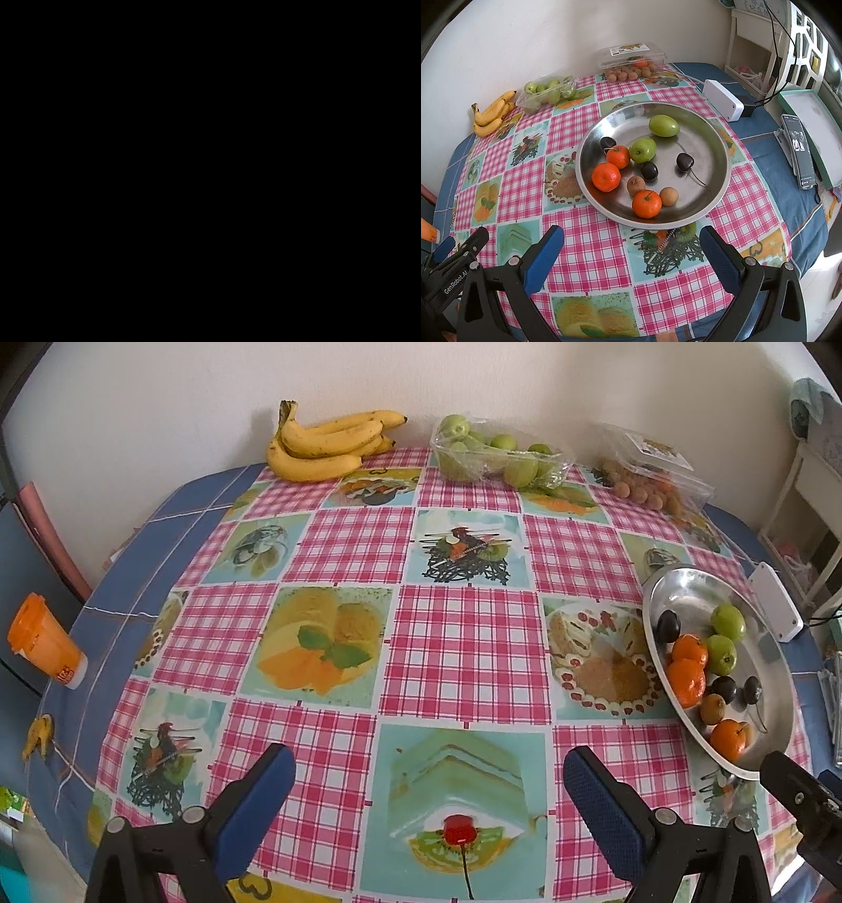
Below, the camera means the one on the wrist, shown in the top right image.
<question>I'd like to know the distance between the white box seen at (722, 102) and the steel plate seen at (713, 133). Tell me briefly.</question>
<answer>Just about 0.118 m.</answer>
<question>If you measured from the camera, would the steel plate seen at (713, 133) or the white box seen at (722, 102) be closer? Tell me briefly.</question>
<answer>the steel plate</answer>
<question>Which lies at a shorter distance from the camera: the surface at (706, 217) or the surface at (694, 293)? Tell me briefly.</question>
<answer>The surface at (694, 293).</answer>
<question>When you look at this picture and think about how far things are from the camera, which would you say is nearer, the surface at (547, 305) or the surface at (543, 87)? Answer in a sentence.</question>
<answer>That would be the surface at (547, 305).</answer>
